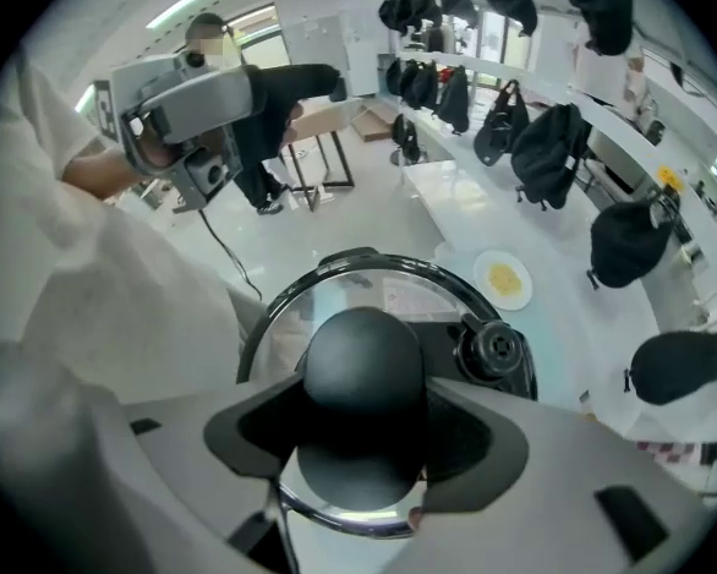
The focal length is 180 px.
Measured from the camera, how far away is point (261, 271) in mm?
1270

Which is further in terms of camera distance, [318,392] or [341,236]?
[341,236]

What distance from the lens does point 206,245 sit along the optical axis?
149.3 cm

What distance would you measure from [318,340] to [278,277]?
49.27 inches

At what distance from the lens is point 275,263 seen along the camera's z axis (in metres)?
1.28

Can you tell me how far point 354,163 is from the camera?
5.454 ft

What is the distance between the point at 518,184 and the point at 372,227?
3.066 ft

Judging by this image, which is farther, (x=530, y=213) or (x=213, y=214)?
(x=213, y=214)

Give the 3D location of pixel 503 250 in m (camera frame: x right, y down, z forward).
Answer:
(0.363, -0.093, 0.384)

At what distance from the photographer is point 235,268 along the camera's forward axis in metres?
1.32

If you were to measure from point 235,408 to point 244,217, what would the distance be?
1962 millimetres

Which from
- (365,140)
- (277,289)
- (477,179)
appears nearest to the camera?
(477,179)

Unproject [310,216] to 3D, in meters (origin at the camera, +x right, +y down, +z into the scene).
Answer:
(-0.392, -0.571, 1.416)

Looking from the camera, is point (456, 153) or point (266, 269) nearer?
point (456, 153)

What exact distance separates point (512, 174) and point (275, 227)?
61.76 inches

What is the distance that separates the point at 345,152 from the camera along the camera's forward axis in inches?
70.29

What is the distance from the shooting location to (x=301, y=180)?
131.6 cm

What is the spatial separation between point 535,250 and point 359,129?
2.50m

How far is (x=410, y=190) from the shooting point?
4.613 feet

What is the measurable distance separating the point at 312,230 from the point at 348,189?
0.52 metres

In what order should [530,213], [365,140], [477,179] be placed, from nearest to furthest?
1. [530,213]
2. [477,179]
3. [365,140]

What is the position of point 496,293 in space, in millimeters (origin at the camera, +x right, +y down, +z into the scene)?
(296, 13, 339)

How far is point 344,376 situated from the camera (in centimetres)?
8.8
